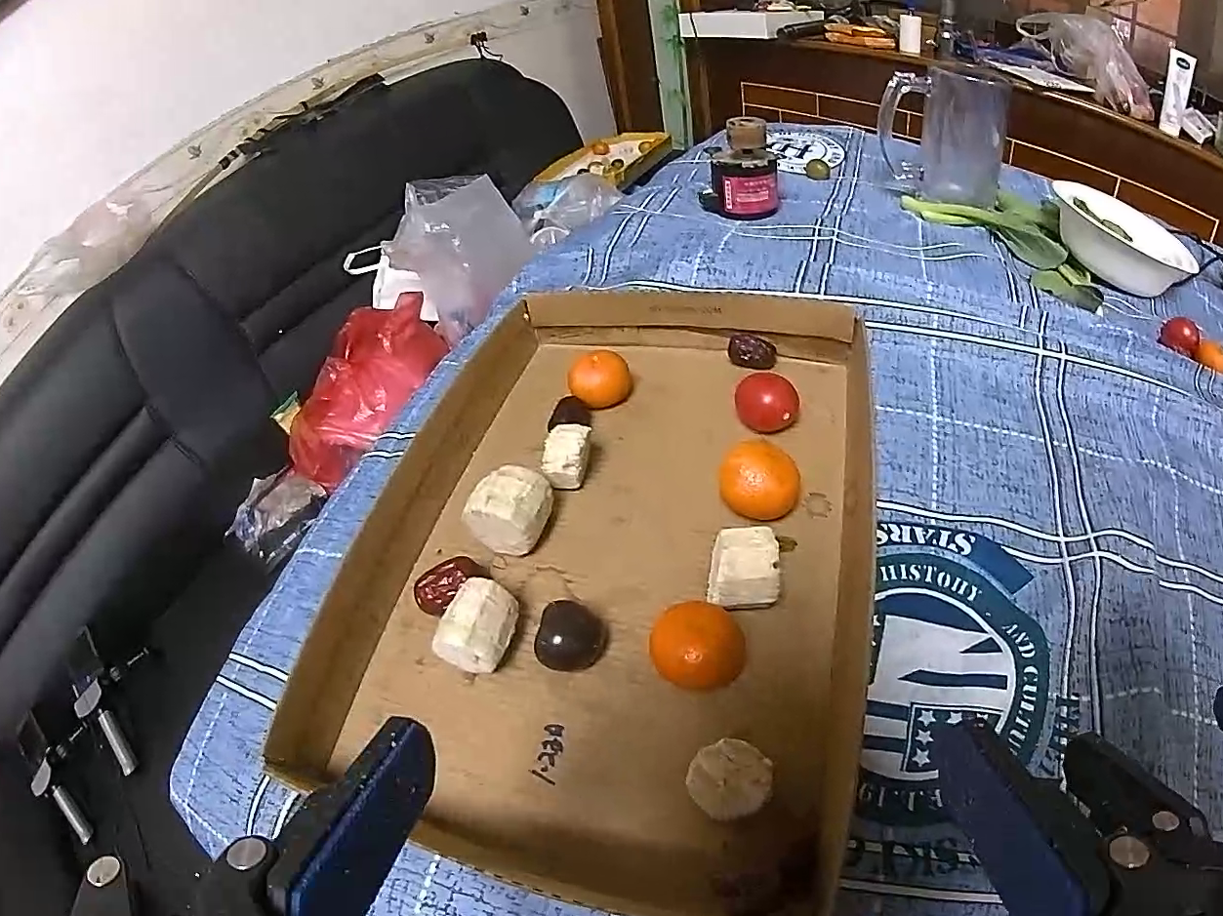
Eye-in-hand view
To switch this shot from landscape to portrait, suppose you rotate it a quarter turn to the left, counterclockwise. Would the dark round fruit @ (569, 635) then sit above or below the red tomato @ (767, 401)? below
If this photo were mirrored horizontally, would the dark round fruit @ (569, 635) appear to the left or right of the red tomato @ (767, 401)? right
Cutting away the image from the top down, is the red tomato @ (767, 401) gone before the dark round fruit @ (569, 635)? yes
